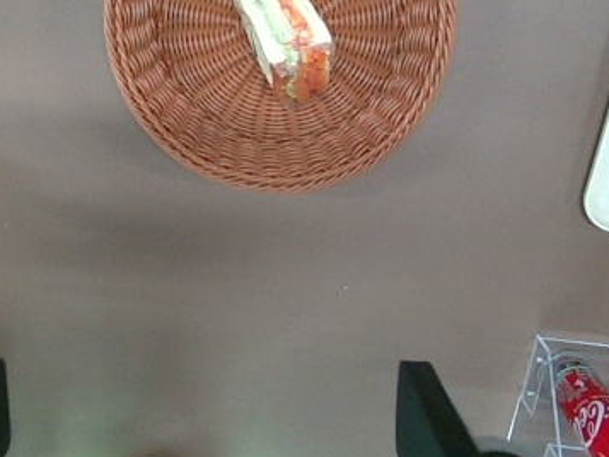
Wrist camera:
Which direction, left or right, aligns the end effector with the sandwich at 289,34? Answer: right
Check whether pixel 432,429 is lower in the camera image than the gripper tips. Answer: yes
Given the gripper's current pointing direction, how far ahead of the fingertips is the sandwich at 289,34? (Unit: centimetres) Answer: approx. 34.3cm
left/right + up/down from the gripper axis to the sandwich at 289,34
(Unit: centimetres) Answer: 3.8cm to the right, then 8.8cm up
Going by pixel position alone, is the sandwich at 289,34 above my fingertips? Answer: yes
